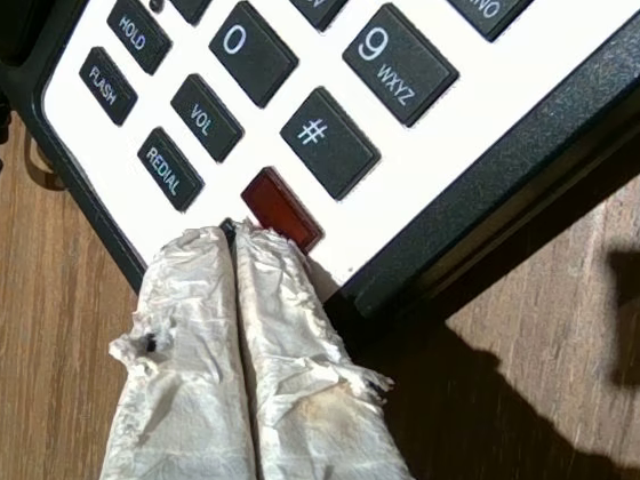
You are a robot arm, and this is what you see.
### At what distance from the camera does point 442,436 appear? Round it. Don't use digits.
Fifteen centimetres.

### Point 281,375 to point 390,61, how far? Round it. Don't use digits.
Five centimetres.

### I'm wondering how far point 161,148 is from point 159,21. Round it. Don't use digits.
Two centimetres.

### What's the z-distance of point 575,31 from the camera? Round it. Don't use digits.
Ten centimetres.

